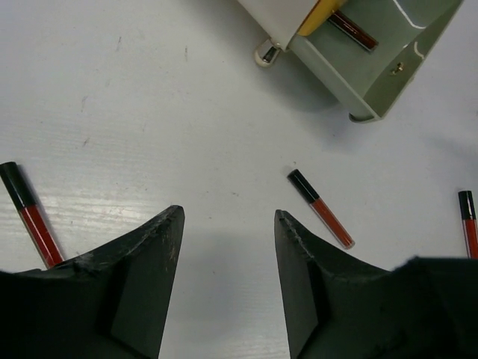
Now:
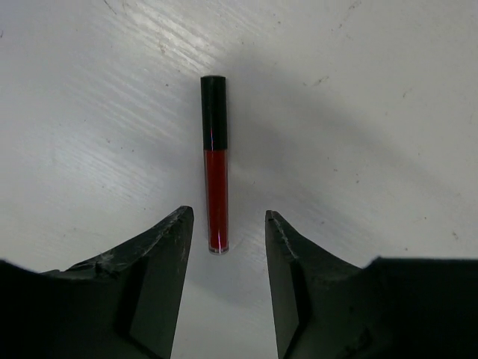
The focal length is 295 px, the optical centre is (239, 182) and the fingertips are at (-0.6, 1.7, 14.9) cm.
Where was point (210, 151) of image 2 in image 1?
[23, 207]
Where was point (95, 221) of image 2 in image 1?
out of view
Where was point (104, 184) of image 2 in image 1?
out of view
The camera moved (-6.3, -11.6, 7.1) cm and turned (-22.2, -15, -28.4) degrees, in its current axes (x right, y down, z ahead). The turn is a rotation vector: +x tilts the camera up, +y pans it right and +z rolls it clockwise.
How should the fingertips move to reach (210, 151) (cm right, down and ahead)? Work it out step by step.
In image 1: (23, 207)
Lens distortion: small
Corrected for the turn = (23, 207) rotated by (22.2, 15, 28.4) degrees = (148, 12)
Shift in y = 12 - 151 = -139 px
Pixels from centre = 12 - 182 = -170 px
Depth = (focal length × move down - pixels from centre × move ahead) / shift = (295 × (-11.6) - (-170) × 7.1) / (-139) = (-3422 - (-1207)) / (-139) = -2215 / (-139) = 15.9 cm
Right of the camera = (x - centre x) × depth / focal length = (210 - 239) × 15.9 / 295 = -1.6 cm
Down from the camera = (y - centre y) × depth / focal length = (151 - 182) × 15.9 / 295 = -1.7 cm
Offset = (right, down, depth) - fingertips = (-1.6, -1.7, 15.9) - (-0.6, 1.7, 14.9) = (-1.0, -3.4, 1.0) cm
Would the fingertips close on that exact spot? no
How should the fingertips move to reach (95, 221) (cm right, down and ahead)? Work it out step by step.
In image 1: out of view, so can't triangulate
Estimated depth ≈ 18.1 cm
Right of the camera = (x - centre x) × depth / focal length = (95 - 239) × 18.1 / 295 = -8.8 cm
Down from the camera = (y - centre y) × depth / focal length = (221 - 182) × 18.1 / 295 = 2.4 cm
Offset = (right, down, depth) - fingertips = (-8.8, 2.4, 18.1) - (-0.6, 1.7, 14.9) = (-8.2, 0.7, 3.2) cm
Would the fingertips close on that exact spot? no
